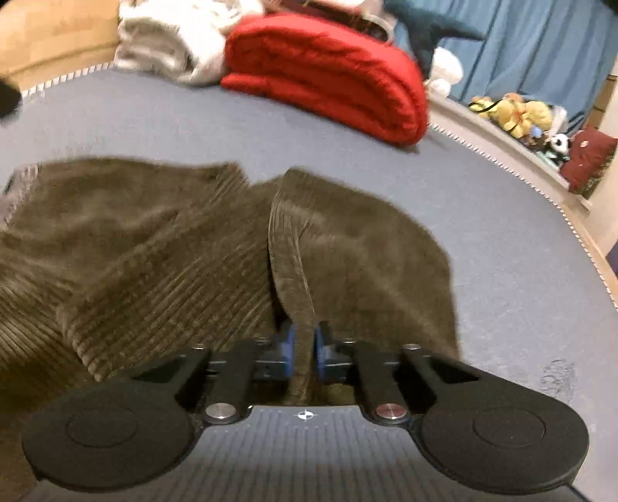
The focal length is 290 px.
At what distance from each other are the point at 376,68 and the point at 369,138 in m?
0.189

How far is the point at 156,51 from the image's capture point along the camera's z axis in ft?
2.170

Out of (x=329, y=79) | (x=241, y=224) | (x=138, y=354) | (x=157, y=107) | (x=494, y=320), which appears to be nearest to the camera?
(x=138, y=354)

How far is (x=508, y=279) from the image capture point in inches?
15.73

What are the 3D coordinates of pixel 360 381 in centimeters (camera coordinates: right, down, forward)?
(1.4, 3.2, 7.3)

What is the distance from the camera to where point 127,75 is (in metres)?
0.712

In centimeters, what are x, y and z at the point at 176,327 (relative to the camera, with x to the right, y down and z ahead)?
(-8.2, 4.1, 16.5)

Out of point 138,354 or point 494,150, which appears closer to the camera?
point 138,354

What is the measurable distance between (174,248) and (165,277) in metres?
0.025

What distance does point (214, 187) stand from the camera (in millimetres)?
284

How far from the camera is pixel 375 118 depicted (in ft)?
2.122

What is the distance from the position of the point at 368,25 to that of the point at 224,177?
2.235 feet

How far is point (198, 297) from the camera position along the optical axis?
0.183m

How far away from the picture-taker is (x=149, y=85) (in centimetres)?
65.6

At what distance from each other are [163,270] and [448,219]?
468mm

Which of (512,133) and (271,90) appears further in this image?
(512,133)

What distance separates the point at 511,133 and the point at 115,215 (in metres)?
1.482

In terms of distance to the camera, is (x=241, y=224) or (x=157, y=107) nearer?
(x=241, y=224)

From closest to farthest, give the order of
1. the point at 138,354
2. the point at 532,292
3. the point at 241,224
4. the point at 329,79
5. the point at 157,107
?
the point at 138,354, the point at 241,224, the point at 532,292, the point at 157,107, the point at 329,79

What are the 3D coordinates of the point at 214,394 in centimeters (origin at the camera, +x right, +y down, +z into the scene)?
(-2.3, 3.3, 6.4)

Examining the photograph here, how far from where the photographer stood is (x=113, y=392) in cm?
5.6

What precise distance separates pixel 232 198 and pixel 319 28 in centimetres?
60.4

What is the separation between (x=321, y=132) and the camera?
617 millimetres
